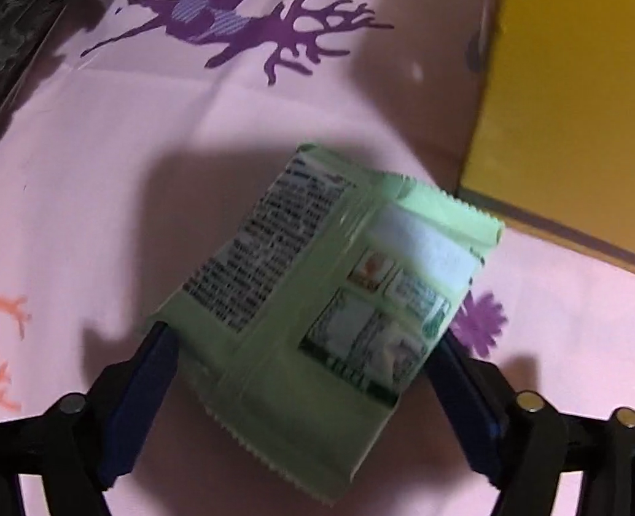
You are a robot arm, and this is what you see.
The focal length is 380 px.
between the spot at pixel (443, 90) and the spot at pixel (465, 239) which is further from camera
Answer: the spot at pixel (443, 90)
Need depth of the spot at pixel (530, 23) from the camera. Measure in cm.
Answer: about 5.1 centimetres
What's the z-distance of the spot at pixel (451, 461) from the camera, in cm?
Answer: about 10.8 centimetres
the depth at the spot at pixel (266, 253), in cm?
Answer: about 12.3 centimetres
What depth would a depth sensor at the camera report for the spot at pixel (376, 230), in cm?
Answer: about 11.6 centimetres
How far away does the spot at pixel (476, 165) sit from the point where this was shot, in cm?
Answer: about 10.4 centimetres
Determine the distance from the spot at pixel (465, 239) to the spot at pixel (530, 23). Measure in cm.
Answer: about 7.1 centimetres
